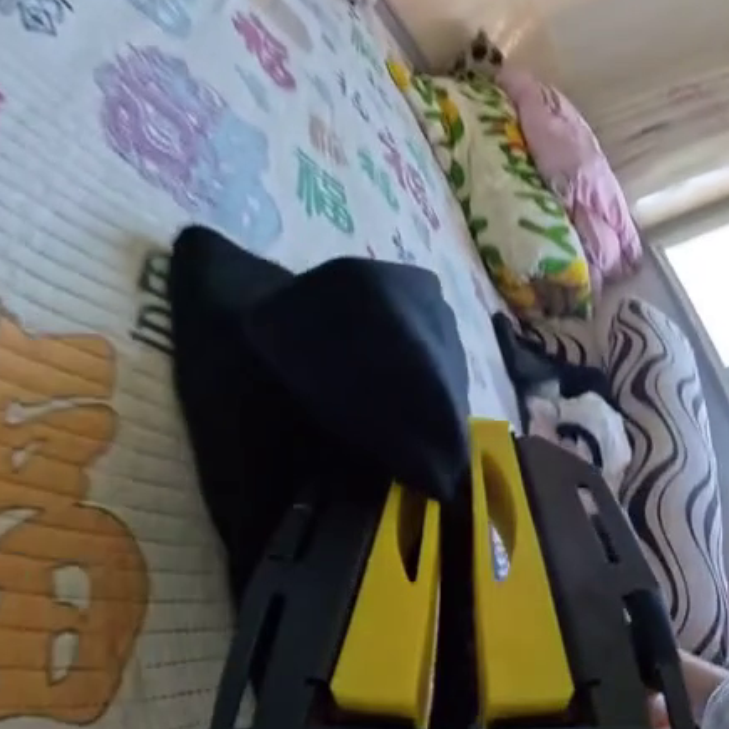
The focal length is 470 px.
- pixel [619, 29]-the striped cushion at pixel [662, 428] closer to camera: the striped cushion at pixel [662, 428]
- sensor-to-pixel [607, 25] distance: 1.98 meters
- pixel [605, 265] z distance from camera: 1.60 meters
- far object pixel [614, 116] vs pixel [456, 149]: pixel [614, 116]
- sensor-to-pixel [641, 47] distance: 2.06 meters
- straight-line distance pixel [605, 265] to the striped cushion at pixel [662, 428]: 0.83 meters
- depth reading for pixel [418, 79]: 1.58 meters
- pixel [619, 29] to pixel [607, 25] dist: 0.08 meters
